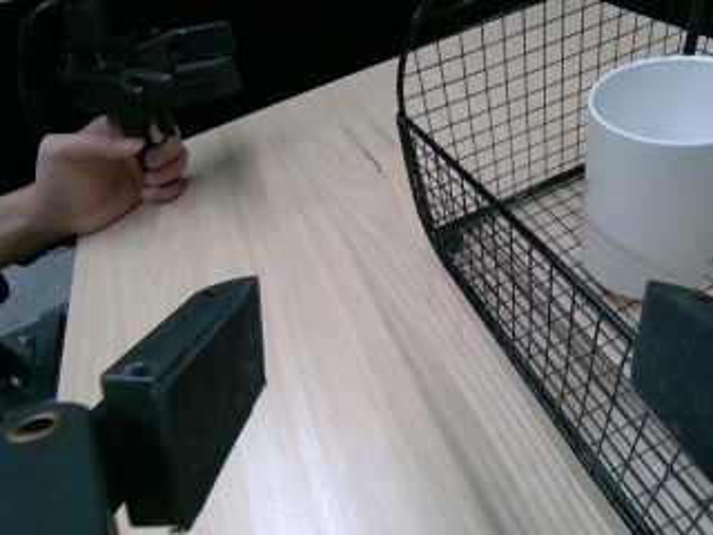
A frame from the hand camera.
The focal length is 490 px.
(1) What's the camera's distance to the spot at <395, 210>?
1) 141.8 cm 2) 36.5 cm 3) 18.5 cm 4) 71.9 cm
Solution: 2) 36.5 cm
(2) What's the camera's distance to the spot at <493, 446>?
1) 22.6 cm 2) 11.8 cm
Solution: 1) 22.6 cm
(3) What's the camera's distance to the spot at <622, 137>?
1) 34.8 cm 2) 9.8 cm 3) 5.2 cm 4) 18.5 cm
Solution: 4) 18.5 cm
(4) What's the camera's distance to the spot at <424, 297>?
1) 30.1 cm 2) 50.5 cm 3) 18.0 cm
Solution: 1) 30.1 cm
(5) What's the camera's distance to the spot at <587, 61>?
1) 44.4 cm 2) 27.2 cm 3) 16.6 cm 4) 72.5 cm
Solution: 1) 44.4 cm
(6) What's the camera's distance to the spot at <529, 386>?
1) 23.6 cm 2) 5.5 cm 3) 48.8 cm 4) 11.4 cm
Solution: 1) 23.6 cm
